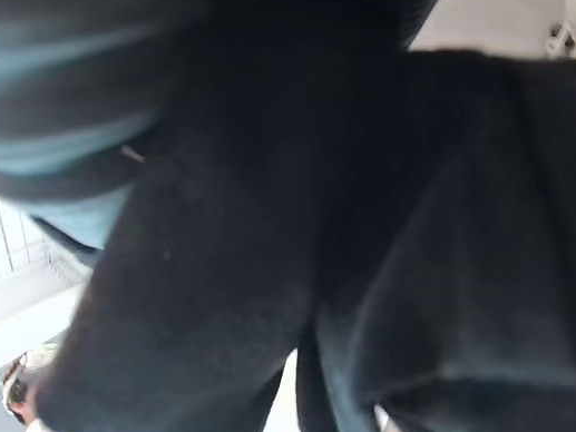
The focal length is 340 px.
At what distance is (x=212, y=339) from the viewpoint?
0.212 feet

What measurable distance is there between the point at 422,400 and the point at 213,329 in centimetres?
4.7

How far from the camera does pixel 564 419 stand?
67mm

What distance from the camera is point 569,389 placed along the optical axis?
6.9 centimetres

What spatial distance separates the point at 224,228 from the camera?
0.219 ft

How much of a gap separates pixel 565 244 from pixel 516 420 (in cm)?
3.6

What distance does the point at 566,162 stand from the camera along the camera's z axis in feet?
0.230

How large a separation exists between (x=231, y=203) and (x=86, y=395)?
4.8 cm

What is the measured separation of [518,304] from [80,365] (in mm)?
85

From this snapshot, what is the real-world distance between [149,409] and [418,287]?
59 millimetres

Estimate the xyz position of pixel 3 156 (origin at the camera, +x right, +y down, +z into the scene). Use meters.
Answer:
(-0.059, -0.013, 0.067)

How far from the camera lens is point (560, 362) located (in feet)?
0.212

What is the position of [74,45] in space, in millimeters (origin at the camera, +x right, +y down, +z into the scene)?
(-36, -29, 56)

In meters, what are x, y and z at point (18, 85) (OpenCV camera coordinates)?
(-0.049, -0.024, 0.059)

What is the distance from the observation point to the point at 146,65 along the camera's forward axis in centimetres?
6.5

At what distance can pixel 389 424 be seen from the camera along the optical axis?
0.088 metres

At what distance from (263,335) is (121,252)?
0.110ft

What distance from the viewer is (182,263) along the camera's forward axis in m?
0.065
